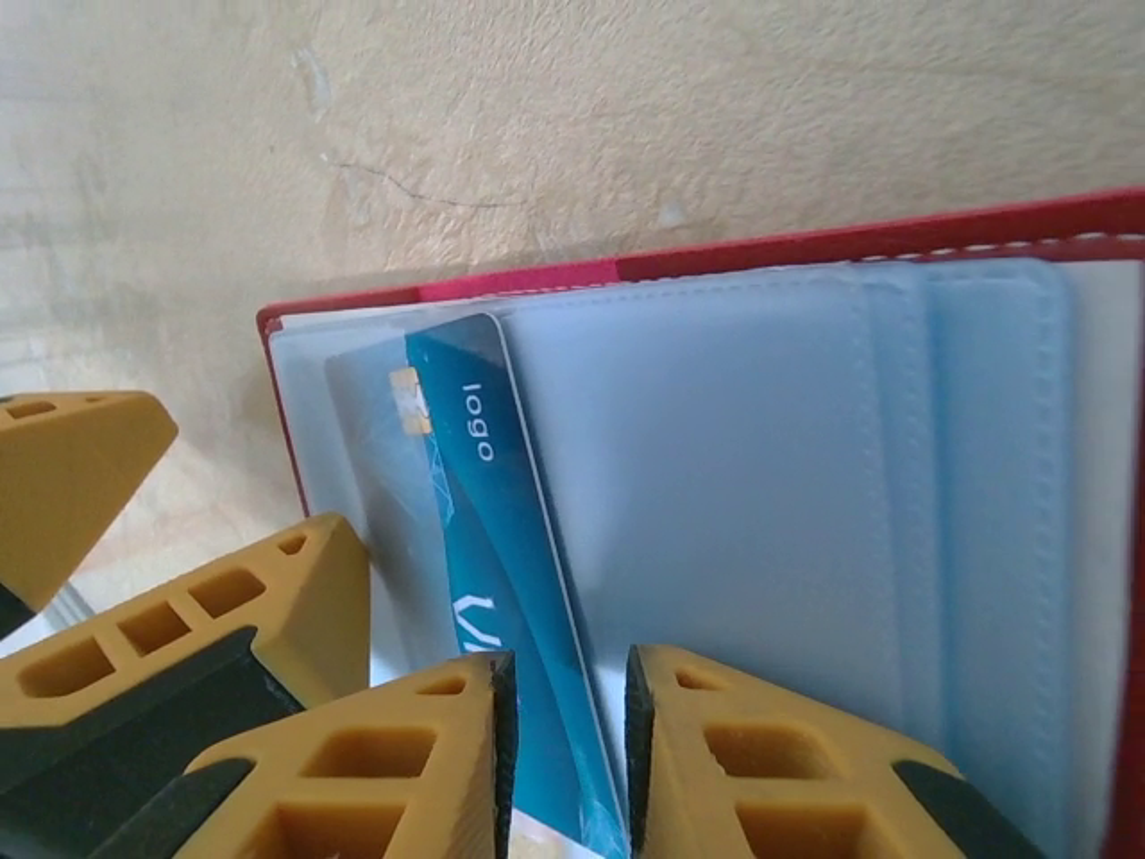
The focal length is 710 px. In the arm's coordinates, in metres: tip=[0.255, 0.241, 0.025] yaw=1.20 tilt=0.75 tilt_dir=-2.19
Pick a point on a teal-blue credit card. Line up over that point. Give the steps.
Teal-blue credit card: pixel (510, 519)
Where the gripper would land: (619, 647)
Offset right in the picture ≈ -0.020 m
Offset up in the picture ≈ 0.015 m
Picture right, in the arm's axes = (cos(yaw), sin(yaw)) = (cos(1.20), sin(1.20)) = (0.362, 0.932)
Picture up, in the arm's axes = (-sin(yaw), cos(yaw)) = (-0.932, 0.362)
Move = offset right * picture right + offset up * picture up = -0.020 * (0.362, 0.932) + 0.015 * (-0.932, 0.362) = (-0.021, -0.013) m
New position = tip + move = (0.255, 0.241) + (-0.021, -0.013) = (0.234, 0.228) m
Distance to move = sqrt((-0.021)^2 + (-0.013)^2) = 0.025 m
Already lined up (within 0.02 m)? 0.025 >= 0.02, so no
